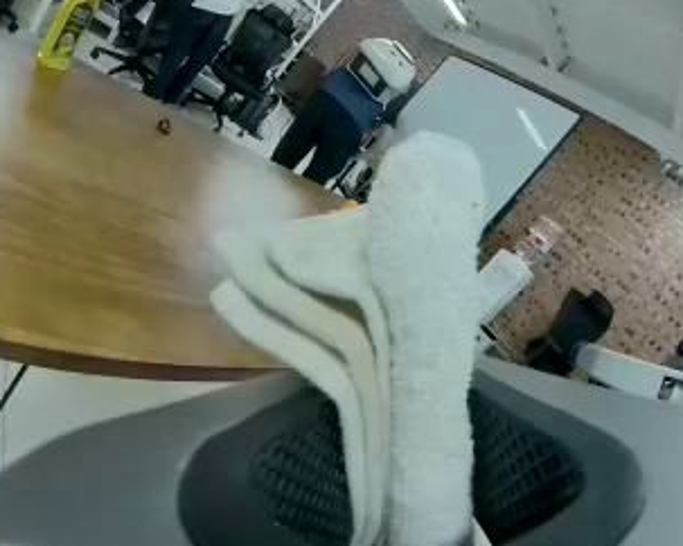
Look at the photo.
(1) What distance is there between the surface at (679, 129) and the white cloth at (409, 371)?
(a) 2.22 metres
(b) 3.65 metres
Solution: b
(2) Answer this for the image: the white cloth at (409, 371) closer to the camera than the surface at (255, 120)?
(a) No
(b) Yes
Solution: b
(3) Now determine: the surface at (553, 179) or the surface at (116, 122), which is farther from the camera?
(a) the surface at (553, 179)
(b) the surface at (116, 122)
Solution: a
(4) Is the surface at (422, 39) nearer to the camera than the surface at (129, 251), or the other way round?
(a) the surface at (129, 251)
(b) the surface at (422, 39)
Solution: a
(5) Give me the depth of the surface at (679, 129).
(a) 2.77 metres
(b) 1.31 metres
(c) 1.91 metres
(d) 0.90 metres
Solution: c
(6) What's the straight distance from the surface at (422, 39) over to the surface at (116, 122)?
(a) 3.04 metres
(b) 1.80 metres
(c) 8.61 metres
(d) 5.11 metres
Solution: d
(7) depth of the surface at (575, 310)
(a) 1.23 metres
(b) 2.28 metres
(c) 0.66 metres
(d) 0.36 metres
Solution: b
